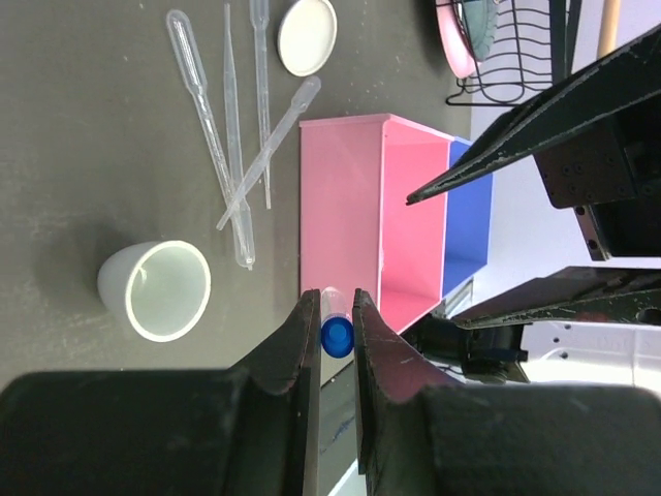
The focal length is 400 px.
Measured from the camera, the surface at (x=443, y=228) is 0.404 metres away.
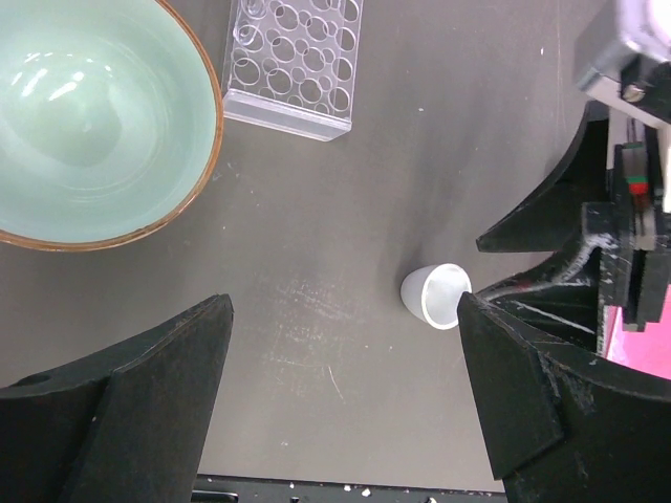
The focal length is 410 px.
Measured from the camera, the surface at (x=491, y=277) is 0.356 metres away.
